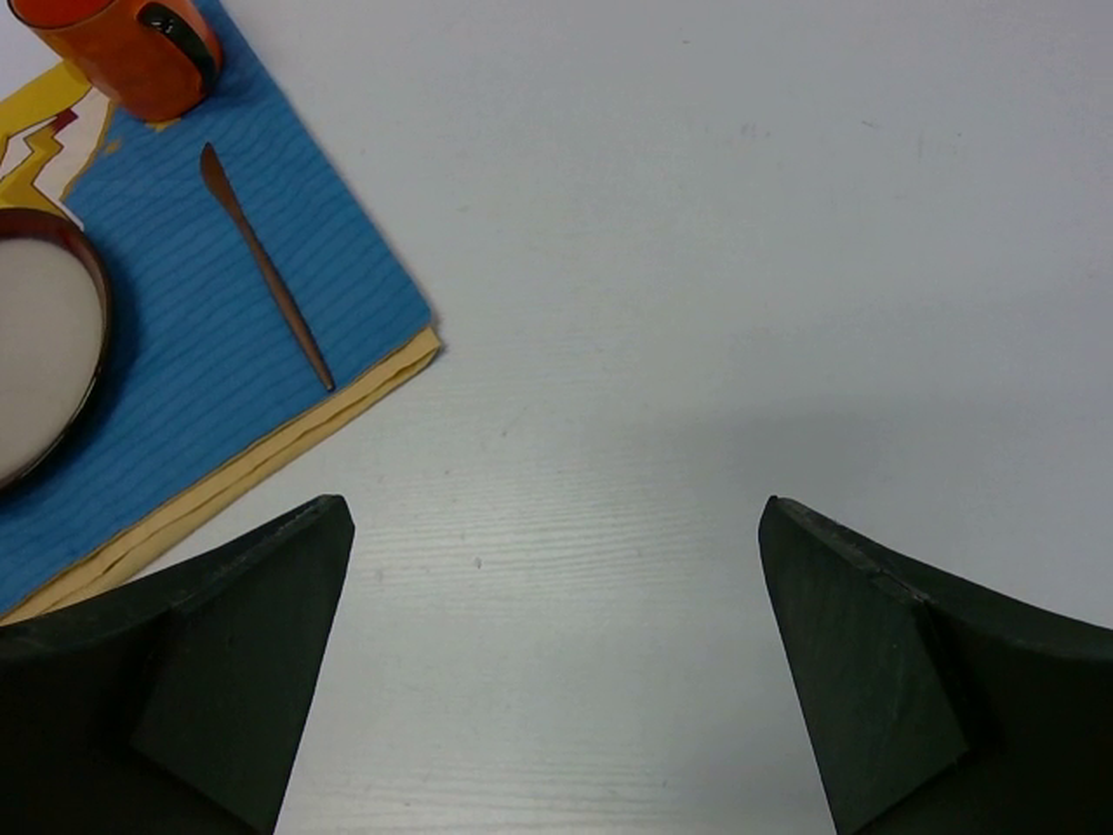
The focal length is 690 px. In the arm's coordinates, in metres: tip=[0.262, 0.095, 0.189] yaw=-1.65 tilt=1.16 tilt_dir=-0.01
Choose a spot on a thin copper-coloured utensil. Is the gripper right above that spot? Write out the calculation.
Thin copper-coloured utensil: pixel (214, 174)
Where the gripper would land: (621, 572)
Gap right in the image ≈ -0.254 m
Gap up in the image ≈ 0.255 m
Image right, in the arm's axes = (cos(yaw), sin(yaw)) = (cos(-1.65), sin(-1.65)) = (-0.079, -0.997)
Image up, in the arm's axes = (-sin(yaw), cos(yaw)) = (0.997, -0.079)
Move = gap right * image right + gap up * image up = -0.254 * (-0.079, -0.997) + 0.255 * (0.997, -0.079) = (0.274, 0.233) m
New position = tip + move = (0.262, 0.095) + (0.274, 0.233) = (0.536, 0.328) m
Distance to move = sqrt(0.274^2 + 0.233^2) = 0.360 m
Lined up (within 0.02 m)? 0.360 >= 0.02, so no
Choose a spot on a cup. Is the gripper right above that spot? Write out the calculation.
Cup: pixel (148, 53)
Where the gripper would land: (621, 572)
Gap right in the image ≈ -0.273 m
Gap up in the image ≈ 0.309 m
Image right, in the arm's axes = (cos(yaw), sin(yaw)) = (cos(-1.65), sin(-1.65)) = (-0.079, -0.997)
Image up, in the arm's axes = (-sin(yaw), cos(yaw)) = (0.997, -0.079)
Move = gap right * image right + gap up * image up = -0.273 * (-0.079, -0.997) + 0.309 * (0.997, -0.079) = (0.330, 0.248) m
New position = tip + move = (0.262, 0.095) + (0.330, 0.248) = (0.592, 0.343) m
Distance to move = sqrt(0.330^2 + 0.248^2) = 0.413 m
Lined up (within 0.02 m)? 0.413 >= 0.02, so no
